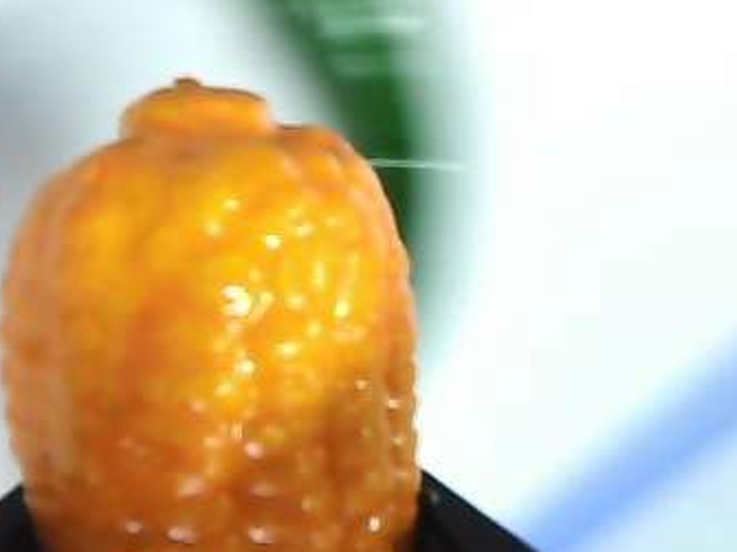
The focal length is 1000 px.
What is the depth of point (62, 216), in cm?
9.9
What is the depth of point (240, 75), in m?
0.202
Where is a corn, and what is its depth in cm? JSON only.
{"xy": [205, 330], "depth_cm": 9.5}
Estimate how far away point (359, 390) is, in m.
0.102
